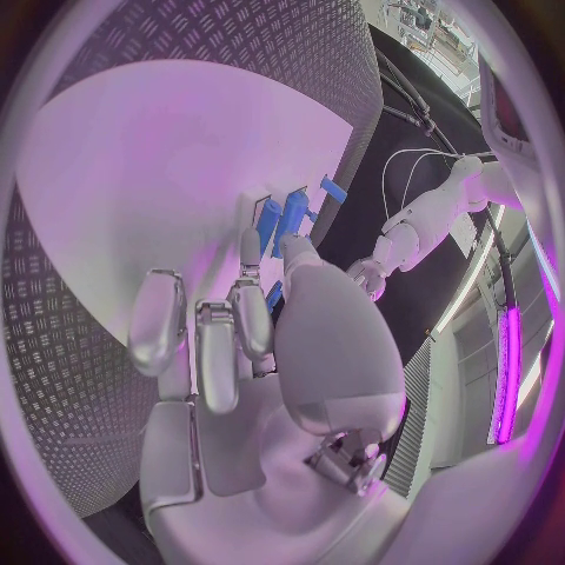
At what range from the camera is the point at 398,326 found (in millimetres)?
920

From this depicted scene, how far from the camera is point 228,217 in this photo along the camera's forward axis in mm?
110

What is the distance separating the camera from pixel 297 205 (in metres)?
0.136

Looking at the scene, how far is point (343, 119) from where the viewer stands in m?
0.183

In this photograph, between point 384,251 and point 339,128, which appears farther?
point 384,251

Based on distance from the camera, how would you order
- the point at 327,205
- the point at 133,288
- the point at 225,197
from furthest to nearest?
the point at 327,205 > the point at 225,197 > the point at 133,288

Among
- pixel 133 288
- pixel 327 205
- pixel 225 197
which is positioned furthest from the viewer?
pixel 327 205

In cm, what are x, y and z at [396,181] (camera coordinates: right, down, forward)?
(56.8, -38.6, 58.7)

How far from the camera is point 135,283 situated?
2.60 inches

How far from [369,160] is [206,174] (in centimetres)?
83.8

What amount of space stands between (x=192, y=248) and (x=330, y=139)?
21.0 centimetres

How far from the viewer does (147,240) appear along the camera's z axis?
63 mm

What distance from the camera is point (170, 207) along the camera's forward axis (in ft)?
0.216

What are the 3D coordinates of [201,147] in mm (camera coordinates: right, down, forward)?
(-37, -53, 63)

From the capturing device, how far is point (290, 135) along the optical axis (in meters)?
0.114

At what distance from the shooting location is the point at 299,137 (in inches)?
4.91

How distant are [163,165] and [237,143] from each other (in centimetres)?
4.5

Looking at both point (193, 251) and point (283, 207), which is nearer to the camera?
point (193, 251)

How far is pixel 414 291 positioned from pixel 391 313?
0.681ft

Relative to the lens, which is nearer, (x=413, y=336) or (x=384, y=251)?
(x=384, y=251)

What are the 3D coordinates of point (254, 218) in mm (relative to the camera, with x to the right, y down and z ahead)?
(-18, -39, 118)

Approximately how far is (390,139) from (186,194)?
0.861 meters

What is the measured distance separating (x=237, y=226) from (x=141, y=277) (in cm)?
7.7
